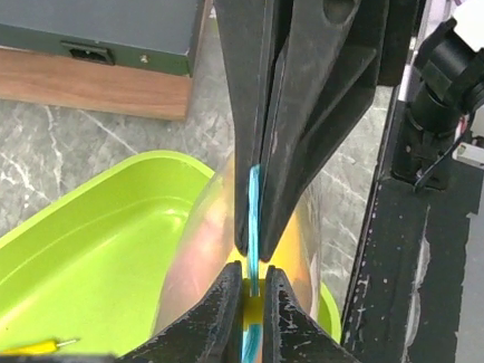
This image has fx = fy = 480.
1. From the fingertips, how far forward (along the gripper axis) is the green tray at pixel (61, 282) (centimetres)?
17.7 centimetres
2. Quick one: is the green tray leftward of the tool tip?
yes
